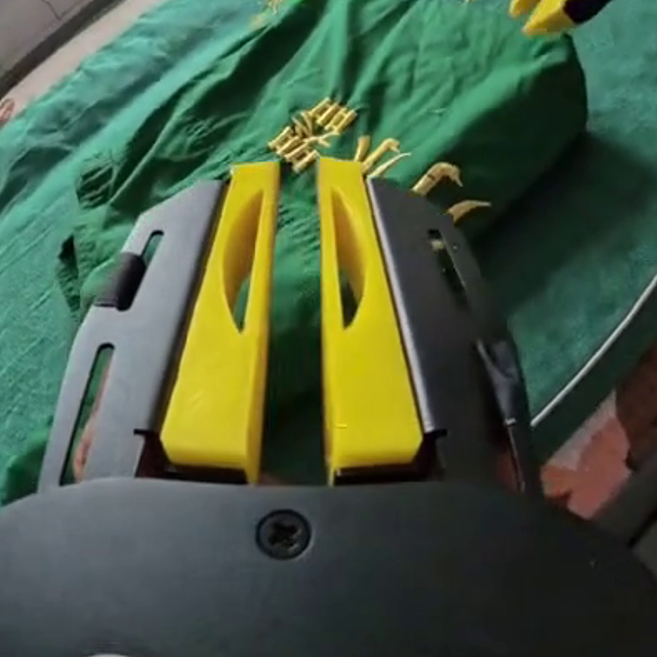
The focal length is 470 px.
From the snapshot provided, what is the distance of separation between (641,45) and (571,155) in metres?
0.177

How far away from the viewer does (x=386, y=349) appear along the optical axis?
0.272 feet

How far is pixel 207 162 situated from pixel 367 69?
186 mm

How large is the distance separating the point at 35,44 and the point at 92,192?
1.385m

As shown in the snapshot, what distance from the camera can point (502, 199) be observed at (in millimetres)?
328

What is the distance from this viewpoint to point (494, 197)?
0.323 metres

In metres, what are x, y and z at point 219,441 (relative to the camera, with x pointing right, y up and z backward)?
(-0.016, -0.018, -0.072)

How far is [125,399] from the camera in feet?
0.239

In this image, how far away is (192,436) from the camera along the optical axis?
7.2 cm

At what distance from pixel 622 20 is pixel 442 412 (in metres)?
0.540

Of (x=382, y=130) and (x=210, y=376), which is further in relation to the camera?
(x=382, y=130)

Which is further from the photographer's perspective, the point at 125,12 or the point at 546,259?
the point at 125,12

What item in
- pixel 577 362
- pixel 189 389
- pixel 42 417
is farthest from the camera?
pixel 42 417

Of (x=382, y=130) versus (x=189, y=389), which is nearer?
(x=189, y=389)

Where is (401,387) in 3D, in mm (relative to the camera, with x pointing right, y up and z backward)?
(12, -10, -79)

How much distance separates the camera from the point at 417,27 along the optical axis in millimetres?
406

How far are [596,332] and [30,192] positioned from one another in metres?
0.798

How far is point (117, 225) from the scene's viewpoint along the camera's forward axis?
0.438 m

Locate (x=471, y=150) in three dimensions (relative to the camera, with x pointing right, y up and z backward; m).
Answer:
(0.104, 0.121, -0.308)

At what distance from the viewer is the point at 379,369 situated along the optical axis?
3.17 inches

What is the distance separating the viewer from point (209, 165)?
41.8 centimetres

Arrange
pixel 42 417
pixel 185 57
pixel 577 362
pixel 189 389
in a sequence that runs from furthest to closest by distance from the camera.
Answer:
pixel 185 57, pixel 42 417, pixel 577 362, pixel 189 389

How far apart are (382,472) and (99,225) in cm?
46.2
